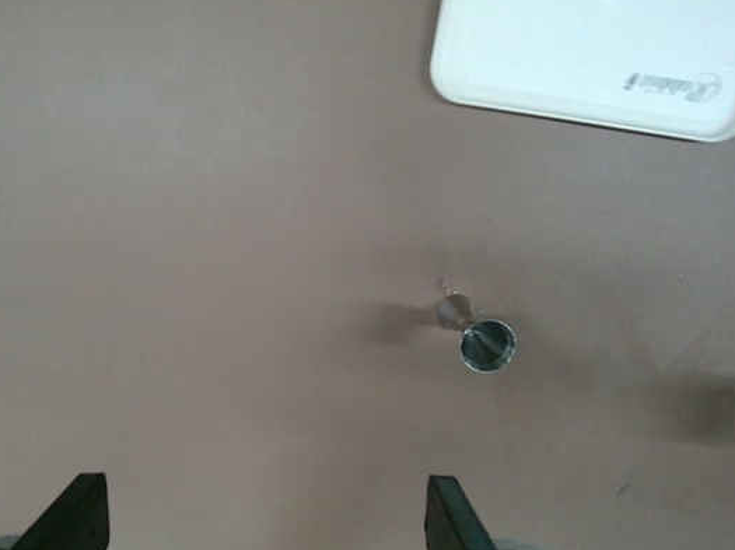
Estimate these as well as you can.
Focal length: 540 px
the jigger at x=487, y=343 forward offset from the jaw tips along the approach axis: 31 cm
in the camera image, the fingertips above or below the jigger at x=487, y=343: below
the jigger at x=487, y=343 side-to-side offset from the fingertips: right 17 cm
